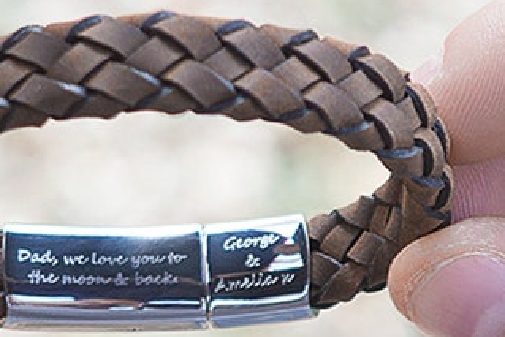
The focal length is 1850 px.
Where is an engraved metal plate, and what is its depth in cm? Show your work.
Location: (157, 276)
Edges: (5, 279), (306, 269)
Span in the image = sqrt((306 - 5)^2 + (279 - 269)^2) = 301 px
True span: about 3.8 cm
Distance = focal length * true span / span in the image = 1850 * 3.8 / 301 = 23.4 cm
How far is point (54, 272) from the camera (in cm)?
23.0
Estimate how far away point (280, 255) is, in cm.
23.1
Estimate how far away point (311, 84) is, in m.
0.200
